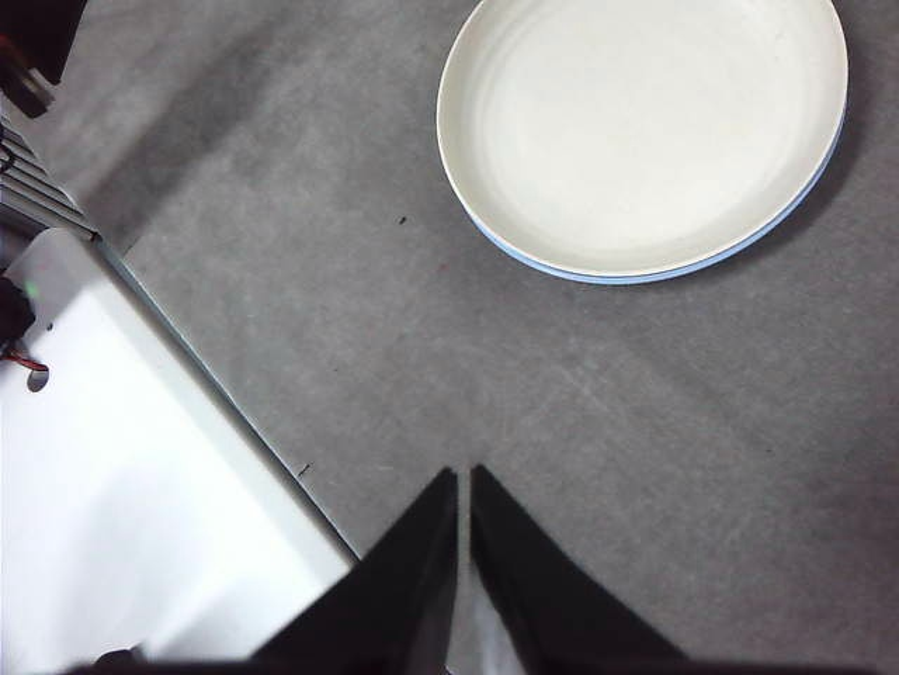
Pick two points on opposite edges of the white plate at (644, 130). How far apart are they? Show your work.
True size: about 19.5 cm
Edge pixels: (438, 142), (837, 142)
Apparent size = 837 - 438 = 399 px
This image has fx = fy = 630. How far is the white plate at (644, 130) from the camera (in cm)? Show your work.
Depth = focal length * true size / apparent size = 630 * 19.5 / 399 = 30.8 cm
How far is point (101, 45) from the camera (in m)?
0.526
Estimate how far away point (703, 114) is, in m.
0.332
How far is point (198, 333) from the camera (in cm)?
40.8
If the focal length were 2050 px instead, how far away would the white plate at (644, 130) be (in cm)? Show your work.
Depth = focal length * true size / apparent size = 2050 * 19.5 / 399 = 100.2 cm
